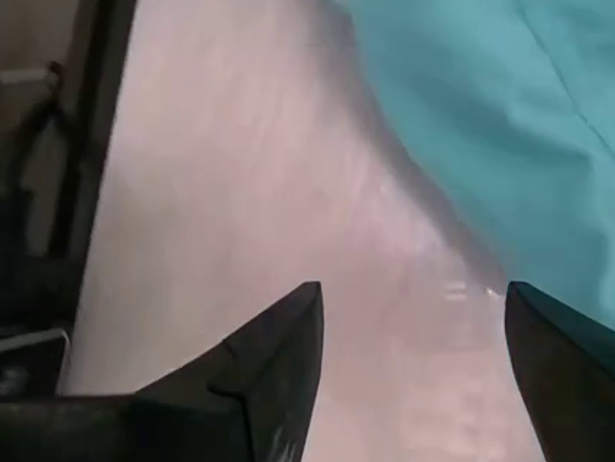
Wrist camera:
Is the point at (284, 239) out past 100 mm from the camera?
Yes.
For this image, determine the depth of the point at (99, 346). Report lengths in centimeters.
Approximately 17.0 cm.
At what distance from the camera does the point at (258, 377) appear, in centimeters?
Approximately 6.5 cm.
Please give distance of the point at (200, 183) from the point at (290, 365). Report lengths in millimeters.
Approximately 105 mm.
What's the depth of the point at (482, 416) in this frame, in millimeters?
Approximately 161 mm.
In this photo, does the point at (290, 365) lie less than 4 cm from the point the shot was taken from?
No.
